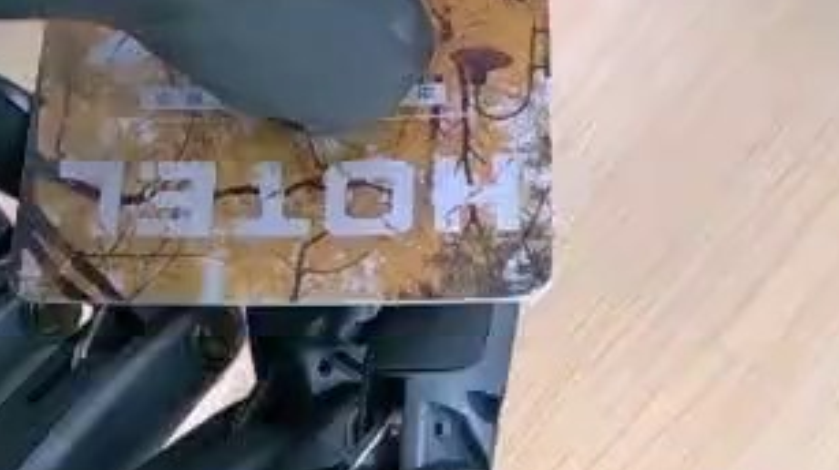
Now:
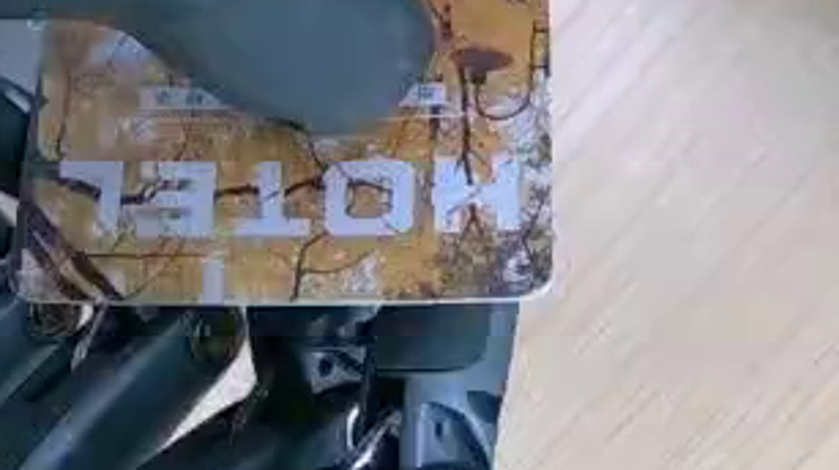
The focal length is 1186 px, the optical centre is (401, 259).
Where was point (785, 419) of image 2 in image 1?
[753, 234]
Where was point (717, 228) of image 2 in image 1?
[685, 50]
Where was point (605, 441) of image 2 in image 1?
[589, 253]
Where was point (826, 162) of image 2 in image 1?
out of view
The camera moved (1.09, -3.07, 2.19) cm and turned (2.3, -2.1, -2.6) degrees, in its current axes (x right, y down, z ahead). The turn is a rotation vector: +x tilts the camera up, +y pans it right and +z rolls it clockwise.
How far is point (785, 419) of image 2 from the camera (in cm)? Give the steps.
Match in image 1: (753, 234)
Lens distortion: small
With the camera's turn undone = (753, 234) rotated by (-2.3, 2.1, 2.6) degrees = (801, 299)
Parallax in y = 299 - 419 = -120 px
Pixels from centre = 299 - 259 = 40 px
Depth = (focal length * move down - pixels from centre * move ahead) / parallax = (1186 * (-3.07) - 40 * 2.19) / (-120) = (-3641.02 - 87.6) / (-120) = -3728.62 / (-120) = 31.1 cm
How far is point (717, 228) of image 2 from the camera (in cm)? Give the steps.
Match in image 1: (685, 50)
Lens distortion: small
With the camera's turn undone = (685, 50) rotated by (-2.3, 2.1, 2.6) degrees = (738, 111)
Parallax in y = 111 - 228 = -117 px
Pixels from centre = 111 - 259 = -148 px
Depth = (focal length * move down - pixels from centre * move ahead) / parallax = (1186 * (-3.07) - (-148) * 2.19) / (-117) = (-3641.02 - (-324.12)) / (-117) = -3316.9 / (-117) = 28.3 cm
